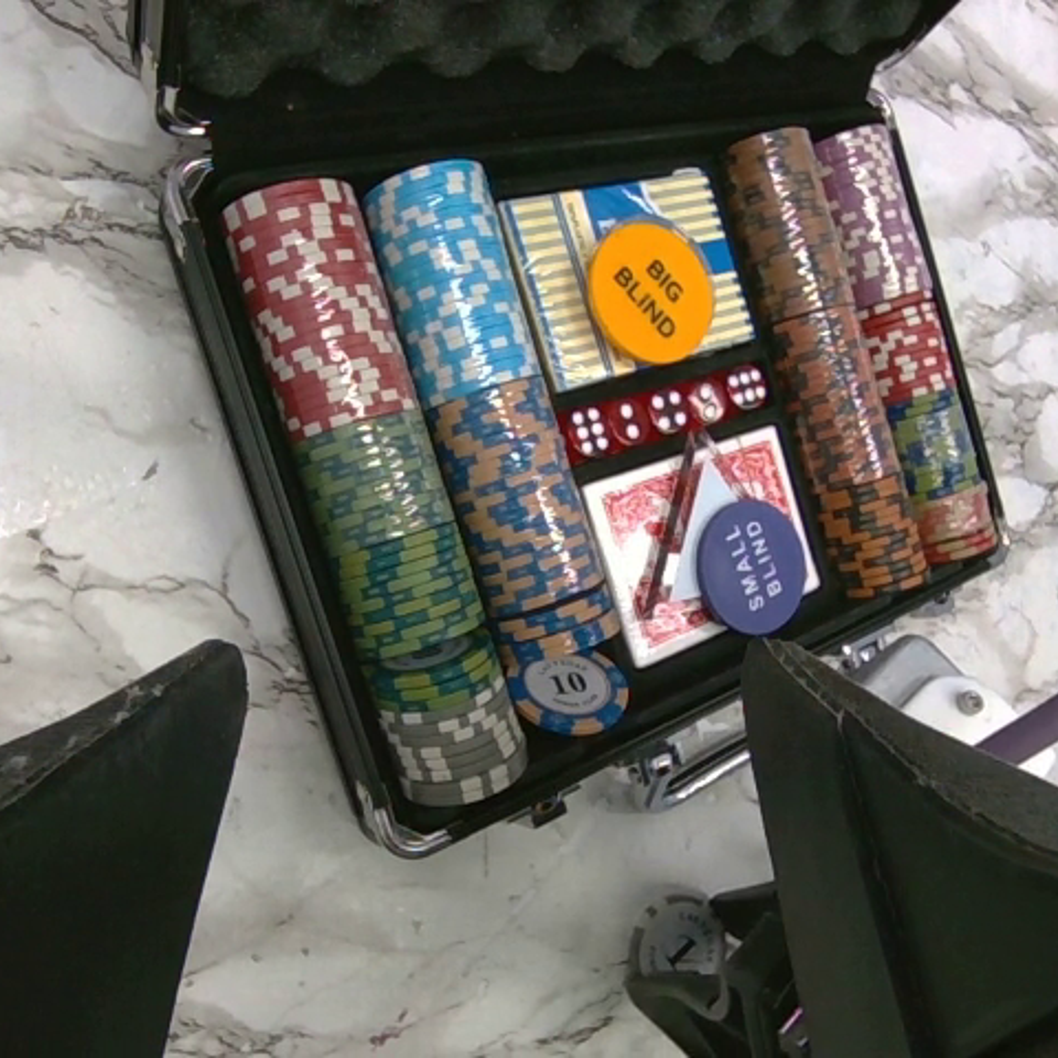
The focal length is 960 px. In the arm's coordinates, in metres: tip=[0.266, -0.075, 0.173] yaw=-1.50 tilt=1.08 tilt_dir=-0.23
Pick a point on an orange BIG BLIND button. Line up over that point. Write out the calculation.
Orange BIG BLIND button: at (649, 281)
Going straight down, the gripper lands at: (258, 664)
Gap right in the picture ≈ 0.115 m
Gap up in the picture ≈ 0.127 m
Picture right, in the arm's axes = (cos(yaw), sin(yaw)) = (cos(-1.50), sin(-1.50)) = (0.071, -0.997)
Picture up, in the arm's axes = (-sin(yaw), cos(yaw)) = (0.997, 0.071)
Move = gap right × picture right + gap up × picture up = 0.115 × (0.071, -0.997) + 0.127 × (0.997, 0.071) = (0.135, -0.106) m
New position = tip + move = (0.266, -0.075) + (0.135, -0.106) = (0.401, -0.181) m
Length of the move = √(0.135² + (-0.106)²) = 0.172 m
Lined up to begin with (within 0.02 m)? 0.172 ≥ 0.02, so no
